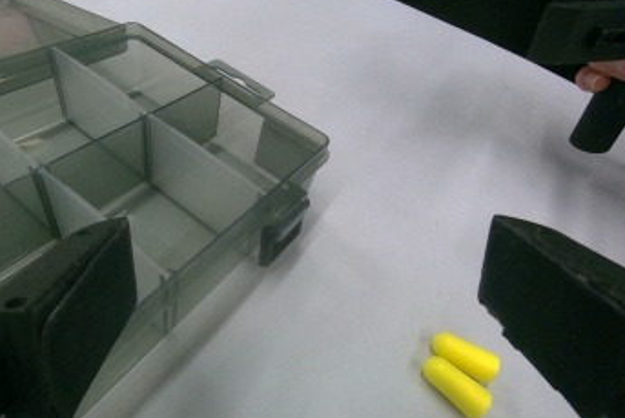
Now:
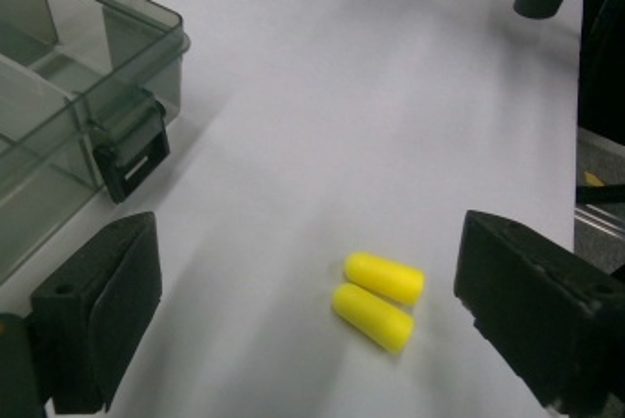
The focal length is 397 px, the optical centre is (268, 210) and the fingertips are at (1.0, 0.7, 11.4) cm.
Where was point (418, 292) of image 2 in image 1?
[494, 374]
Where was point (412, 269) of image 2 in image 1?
[489, 353]
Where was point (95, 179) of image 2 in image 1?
[253, 248]
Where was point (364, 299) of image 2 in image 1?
[450, 372]
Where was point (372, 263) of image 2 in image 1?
[456, 343]
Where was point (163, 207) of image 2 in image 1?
[291, 274]
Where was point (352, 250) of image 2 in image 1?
[438, 330]
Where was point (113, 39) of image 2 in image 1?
[264, 141]
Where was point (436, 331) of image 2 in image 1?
[507, 409]
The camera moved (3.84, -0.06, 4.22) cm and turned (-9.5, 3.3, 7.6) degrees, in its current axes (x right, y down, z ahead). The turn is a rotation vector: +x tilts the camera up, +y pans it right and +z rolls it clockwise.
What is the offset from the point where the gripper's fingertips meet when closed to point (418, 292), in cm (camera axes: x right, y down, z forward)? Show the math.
Match in image 1: (494, 374)
Lens distortion: small
Corrected for the turn = (494, 374) rotated by (9.5, -3.3, -7.6) degrees = (469, 271)
Shift in x = 469 - 418 = 51 px
Pixels from centre = 469 - 268 = 201 px
Depth = (focal length * move right - pixels from centre * move ahead) / shift = (397 * 3.84 - 201 * 4.22) / 51 = (1524.48 - 848.22) / 51 = 676.26 / 51 = 13.3 cm
Right of the camera = (x - centre x) * depth / focal length = (418 - 268) * 13.3 / 397 = 5.0 cm
Down from the camera = (y - centre y) * depth / focal length = (292 - 210) * 13.3 / 397 = 2.7 cm
Offset = (right, down, depth) - fingertips = (5.0, 2.7, 13.3) - (1.0, 0.7, 11.4) = (4.0, 2.0, 1.9) cm
Would the fingertips close on that exact spot? no
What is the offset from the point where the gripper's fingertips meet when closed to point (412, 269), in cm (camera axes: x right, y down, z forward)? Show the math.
Match in image 1: (489, 353)
Lens distortion: small
Corrected for the turn = (489, 353) rotated by (9.5, -3.3, -7.6) degrees = (464, 253)
Shift in x = 464 - 412 = 52 px
Pixels from centre = 464 - 268 = 196 px
Depth = (focal length * move right - pixels from centre * move ahead) / shift = (397 * 3.84 - 196 * 4.22) / 52 = (1524.48 - 827.12) / 52 = 697.36 / 52 = 13.4 cm
Right of the camera = (x - centre x) * depth / focal length = (412 - 268) * 13.4 / 397 = 4.9 cm
Down from the camera = (y - centre y) * depth / focal length = (269 - 210) * 13.4 / 397 = 2.0 cm
Offset = (right, down, depth) - fingertips = (4.9, 2.0, 13.4) - (1.0, 0.7, 11.4) = (3.9, 1.3, 2.0) cm
Would the fingertips close on that exact spot? maybe
